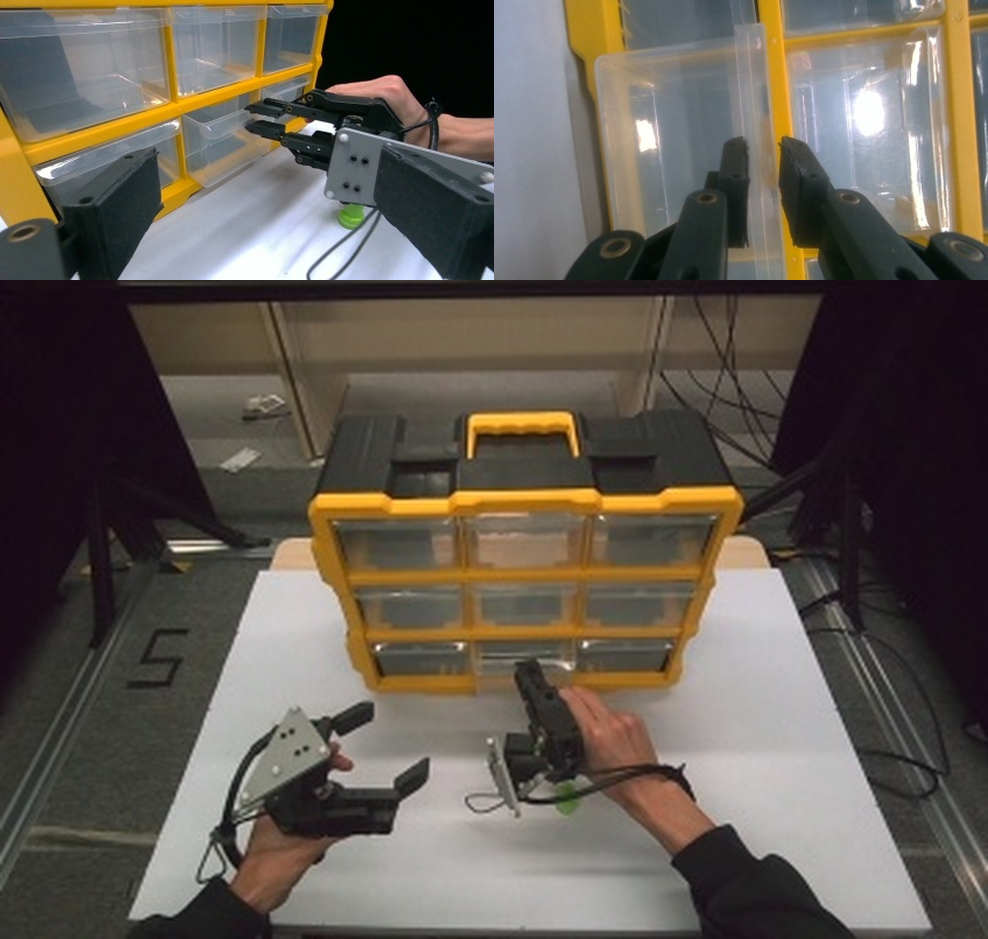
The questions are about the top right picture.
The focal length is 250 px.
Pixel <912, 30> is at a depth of 13.6 centimeters.
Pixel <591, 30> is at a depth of 13.7 centimeters.
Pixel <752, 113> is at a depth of 9.8 centimeters.
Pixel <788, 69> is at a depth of 14.3 centimeters.
